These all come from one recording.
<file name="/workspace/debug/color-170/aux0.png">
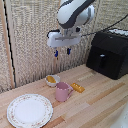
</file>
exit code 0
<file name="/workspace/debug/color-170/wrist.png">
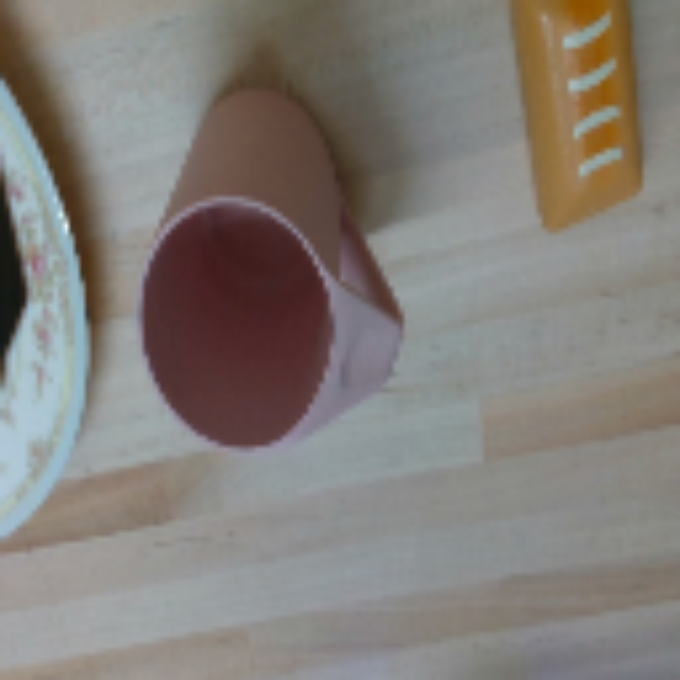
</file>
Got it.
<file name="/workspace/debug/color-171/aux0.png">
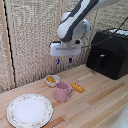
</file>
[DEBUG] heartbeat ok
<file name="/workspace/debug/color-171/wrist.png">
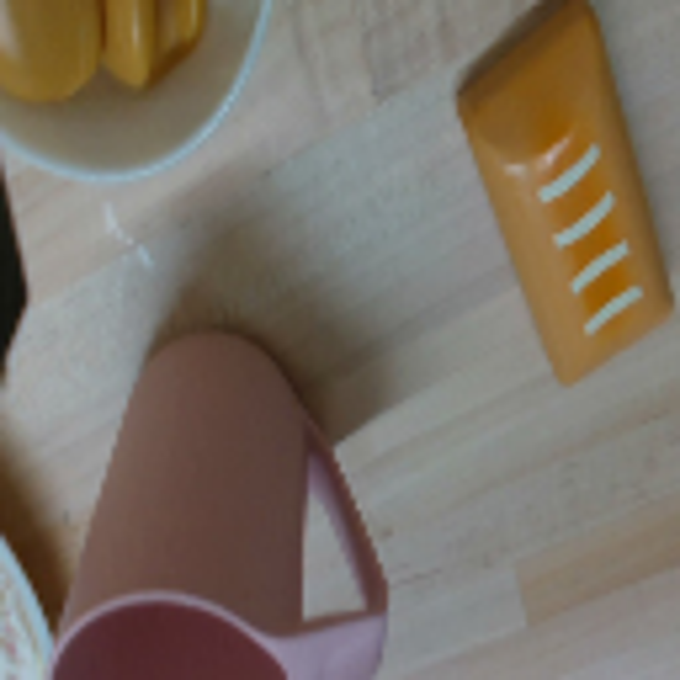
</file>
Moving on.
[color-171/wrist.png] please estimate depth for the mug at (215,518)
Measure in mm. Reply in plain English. As far as I can tell, the mug at (215,518) is 192mm from the camera.
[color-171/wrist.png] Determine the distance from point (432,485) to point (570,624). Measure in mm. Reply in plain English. Point (432,485) and point (570,624) are 92mm apart.
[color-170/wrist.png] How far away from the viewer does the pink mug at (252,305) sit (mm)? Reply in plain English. The depth at the pink mug at (252,305) is 315mm.
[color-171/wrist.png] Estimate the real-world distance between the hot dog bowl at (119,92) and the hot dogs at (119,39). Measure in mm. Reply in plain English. A string stretched from the hot dog bowl at (119,92) to the hot dogs at (119,39) would measure 12mm.
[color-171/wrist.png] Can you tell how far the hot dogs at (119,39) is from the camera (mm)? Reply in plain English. The hot dogs at (119,39) lie at roughly 192mm from the camera.
